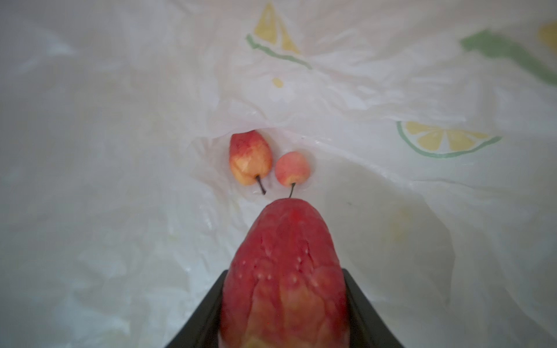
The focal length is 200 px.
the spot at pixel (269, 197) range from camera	8.8 inches
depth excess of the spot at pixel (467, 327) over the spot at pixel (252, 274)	3.6 inches
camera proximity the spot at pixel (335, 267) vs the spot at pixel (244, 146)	The spot at pixel (335, 267)
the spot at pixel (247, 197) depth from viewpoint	9.0 inches
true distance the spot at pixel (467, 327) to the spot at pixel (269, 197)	8.0 inches
